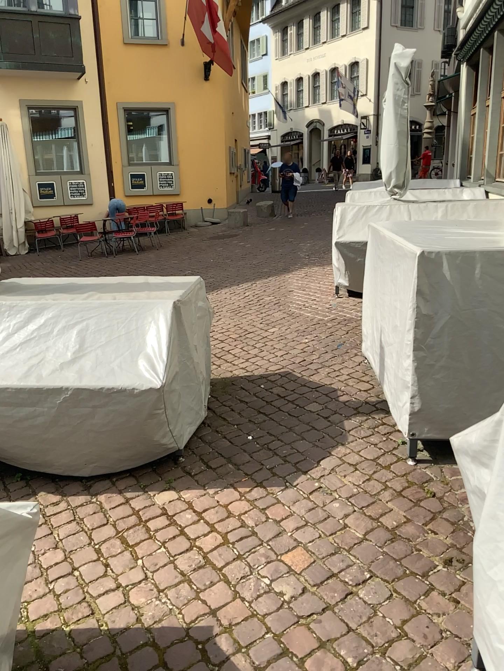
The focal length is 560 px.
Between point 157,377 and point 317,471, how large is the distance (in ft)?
2.89

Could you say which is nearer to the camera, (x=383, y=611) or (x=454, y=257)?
(x=383, y=611)

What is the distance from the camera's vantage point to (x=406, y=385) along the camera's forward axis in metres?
2.60

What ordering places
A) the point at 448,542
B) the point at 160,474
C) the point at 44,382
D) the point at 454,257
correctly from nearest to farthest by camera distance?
1. the point at 448,542
2. the point at 454,257
3. the point at 44,382
4. the point at 160,474

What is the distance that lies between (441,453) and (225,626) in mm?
1371

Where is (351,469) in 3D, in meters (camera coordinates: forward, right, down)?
(2.65, 0.48, 0.67)

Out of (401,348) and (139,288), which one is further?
(139,288)

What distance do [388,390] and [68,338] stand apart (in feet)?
5.48

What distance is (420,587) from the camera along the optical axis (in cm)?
191

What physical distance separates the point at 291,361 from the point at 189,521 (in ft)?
6.04

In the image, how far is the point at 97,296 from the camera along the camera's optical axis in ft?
9.40

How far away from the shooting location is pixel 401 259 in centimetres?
256

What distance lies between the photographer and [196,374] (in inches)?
123

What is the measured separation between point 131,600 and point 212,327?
309cm

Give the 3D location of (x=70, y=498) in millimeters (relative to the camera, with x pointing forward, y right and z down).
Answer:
(2674, -861, 814)

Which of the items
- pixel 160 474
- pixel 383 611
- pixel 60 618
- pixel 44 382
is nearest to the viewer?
pixel 383 611

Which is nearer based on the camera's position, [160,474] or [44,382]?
[44,382]

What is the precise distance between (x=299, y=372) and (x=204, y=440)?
101 centimetres

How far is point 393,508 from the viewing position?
2.32 metres

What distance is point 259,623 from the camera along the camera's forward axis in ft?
5.96

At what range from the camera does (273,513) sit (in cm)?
238

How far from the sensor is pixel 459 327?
252cm

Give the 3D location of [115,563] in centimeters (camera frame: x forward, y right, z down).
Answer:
(219, -53, 92)
